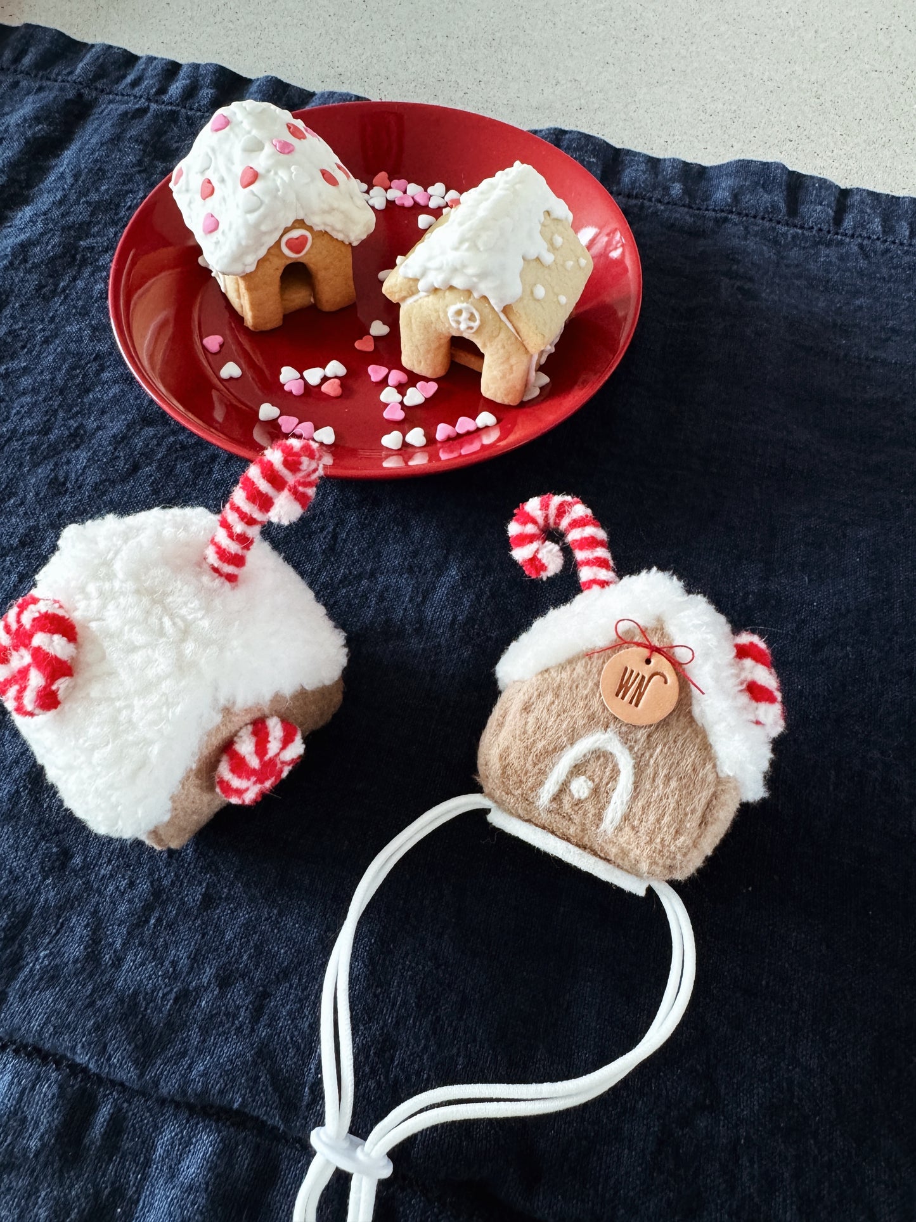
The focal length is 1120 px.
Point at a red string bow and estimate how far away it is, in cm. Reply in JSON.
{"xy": [652, 650], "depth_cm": 28.0}
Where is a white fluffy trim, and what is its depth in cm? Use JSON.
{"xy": [165, 657], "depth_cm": 27.5}
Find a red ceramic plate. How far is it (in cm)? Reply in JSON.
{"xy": [310, 336], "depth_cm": 41.4}
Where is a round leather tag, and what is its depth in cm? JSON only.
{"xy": [639, 686], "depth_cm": 27.6}
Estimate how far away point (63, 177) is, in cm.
46.4
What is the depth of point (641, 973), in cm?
31.5
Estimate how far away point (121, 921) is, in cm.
31.7
